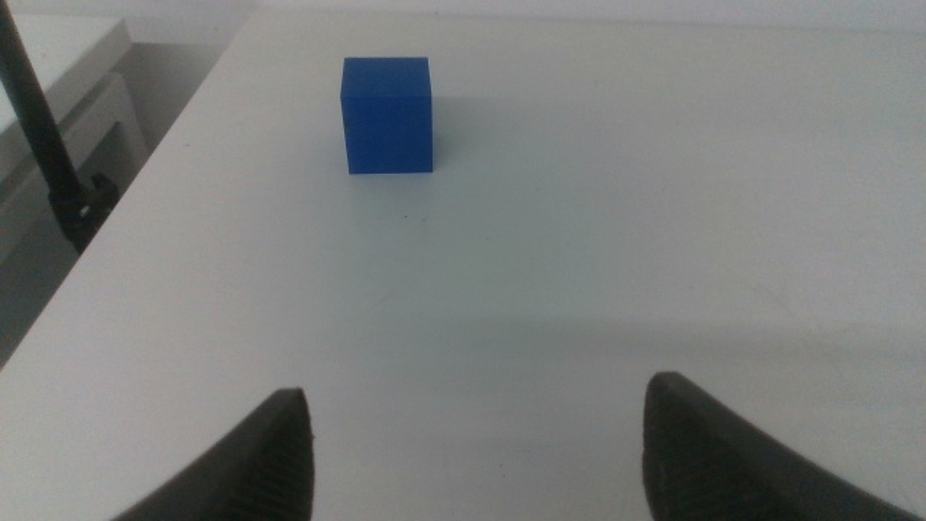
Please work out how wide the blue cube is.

5.0 cm

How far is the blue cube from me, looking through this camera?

36.9 cm

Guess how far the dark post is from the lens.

43.3 cm

